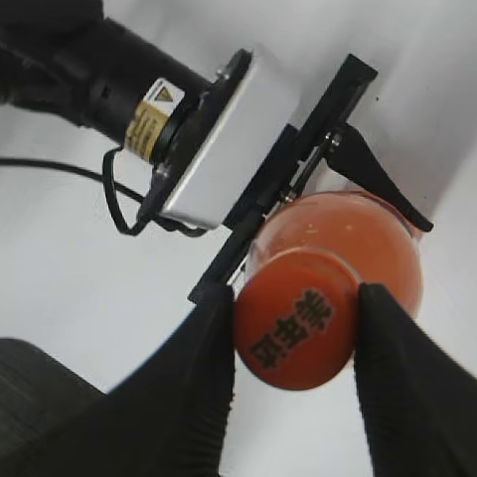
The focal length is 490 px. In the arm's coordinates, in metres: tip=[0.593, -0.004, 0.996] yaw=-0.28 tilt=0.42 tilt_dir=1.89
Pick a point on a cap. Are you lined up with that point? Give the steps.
Cap: at (295, 331)
Going straight down, the gripper lands at: (297, 324)
Offset right in the image ≈ 0.002 m
Offset up in the image ≈ 0.001 m
Image right, in the arm's axes = (cos(yaw), sin(yaw)) = (cos(-0.28), sin(-0.28)) = (0.961, -0.276)
Image up, in the arm's axes = (-sin(yaw), cos(yaw)) = (0.276, 0.961)
Move = offset right × image right + offset up × image up = 0.002 × (0.961, -0.276) + 0.001 × (0.276, 0.961) = (0.002, 0.000) m
New position = tip + move = (0.593, -0.004) + (0.002, 0.000) = (0.595, -0.004) m
Length of the move = √(0.002² + 0.000²) = 0.002 m
Lined up (within 0.02 m)? 0.002 < 0.02, so yes
